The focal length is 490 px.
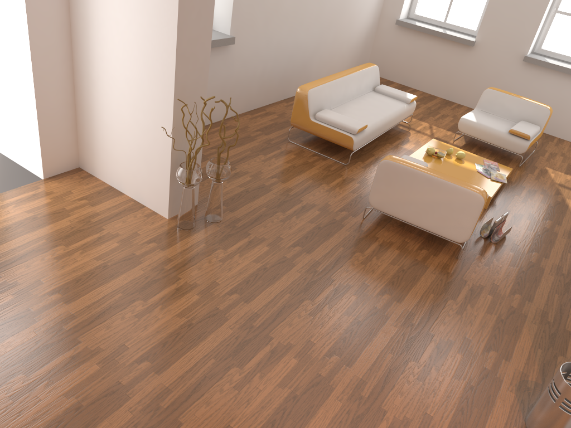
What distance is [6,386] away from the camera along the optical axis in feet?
8.32

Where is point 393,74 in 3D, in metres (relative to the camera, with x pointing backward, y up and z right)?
(-8.66, 2.44, 1.90)

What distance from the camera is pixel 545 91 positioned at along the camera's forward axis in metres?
7.44

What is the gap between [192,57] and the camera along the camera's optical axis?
11.4ft

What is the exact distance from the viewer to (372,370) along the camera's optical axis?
3033 mm

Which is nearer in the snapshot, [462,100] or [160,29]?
[160,29]

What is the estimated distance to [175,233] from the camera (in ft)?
12.7

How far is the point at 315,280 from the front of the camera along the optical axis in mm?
3680

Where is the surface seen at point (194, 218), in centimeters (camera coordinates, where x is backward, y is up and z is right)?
(-395, -4, -72)

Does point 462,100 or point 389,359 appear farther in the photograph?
point 462,100

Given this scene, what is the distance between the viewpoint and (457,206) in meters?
4.01

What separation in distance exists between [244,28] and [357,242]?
2914 mm

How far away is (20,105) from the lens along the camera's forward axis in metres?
4.00

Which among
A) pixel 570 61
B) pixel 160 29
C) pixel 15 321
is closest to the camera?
pixel 15 321

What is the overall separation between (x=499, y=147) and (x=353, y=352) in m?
4.27

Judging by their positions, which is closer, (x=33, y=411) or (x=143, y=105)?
(x=33, y=411)

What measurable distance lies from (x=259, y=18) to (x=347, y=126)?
169 centimetres

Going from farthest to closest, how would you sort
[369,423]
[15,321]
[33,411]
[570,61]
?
[570,61]
[15,321]
[369,423]
[33,411]

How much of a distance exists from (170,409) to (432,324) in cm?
189

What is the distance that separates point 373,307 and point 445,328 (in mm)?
519

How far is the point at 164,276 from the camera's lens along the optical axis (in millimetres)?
3441

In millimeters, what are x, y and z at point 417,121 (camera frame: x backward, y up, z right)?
(-7098, 1325, 1893)

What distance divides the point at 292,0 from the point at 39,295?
4662 millimetres
